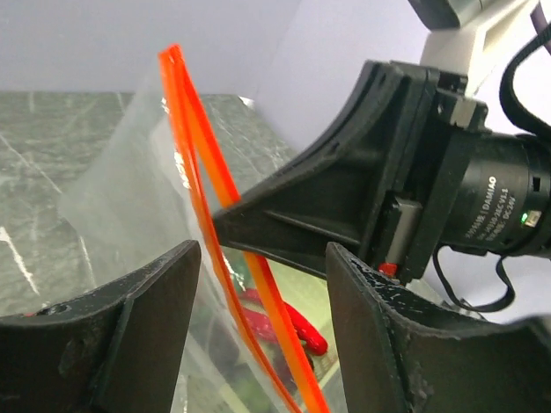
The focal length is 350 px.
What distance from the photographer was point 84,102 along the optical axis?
2.012 feet

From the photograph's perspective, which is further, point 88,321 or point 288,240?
point 288,240

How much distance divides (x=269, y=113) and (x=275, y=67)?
0.390 feet

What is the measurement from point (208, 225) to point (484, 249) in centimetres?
13.5

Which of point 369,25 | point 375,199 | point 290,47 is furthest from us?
point 290,47

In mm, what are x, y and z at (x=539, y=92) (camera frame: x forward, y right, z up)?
(555, 429, 185)

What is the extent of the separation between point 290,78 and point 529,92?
1.651ft

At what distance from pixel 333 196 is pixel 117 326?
110 millimetres

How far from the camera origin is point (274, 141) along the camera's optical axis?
0.838 m

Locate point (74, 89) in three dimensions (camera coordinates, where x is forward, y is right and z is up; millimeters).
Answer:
(622, -366, 214)

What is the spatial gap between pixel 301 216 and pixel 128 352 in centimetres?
10.4

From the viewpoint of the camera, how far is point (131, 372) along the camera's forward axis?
84mm

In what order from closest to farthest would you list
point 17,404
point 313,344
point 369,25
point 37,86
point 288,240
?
point 17,404, point 288,240, point 313,344, point 37,86, point 369,25

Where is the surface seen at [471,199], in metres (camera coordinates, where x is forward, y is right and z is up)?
(0.143, 0.082, 0.003)

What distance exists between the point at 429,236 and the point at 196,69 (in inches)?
29.36

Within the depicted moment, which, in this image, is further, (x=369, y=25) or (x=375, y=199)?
(x=369, y=25)

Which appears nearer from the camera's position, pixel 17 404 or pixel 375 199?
pixel 17 404

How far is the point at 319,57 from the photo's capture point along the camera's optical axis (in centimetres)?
80.0

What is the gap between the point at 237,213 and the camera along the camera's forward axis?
0.562 ft

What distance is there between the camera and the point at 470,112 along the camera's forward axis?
0.117m

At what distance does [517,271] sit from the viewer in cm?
64.1

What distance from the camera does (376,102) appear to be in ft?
0.448

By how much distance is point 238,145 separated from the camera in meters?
0.752
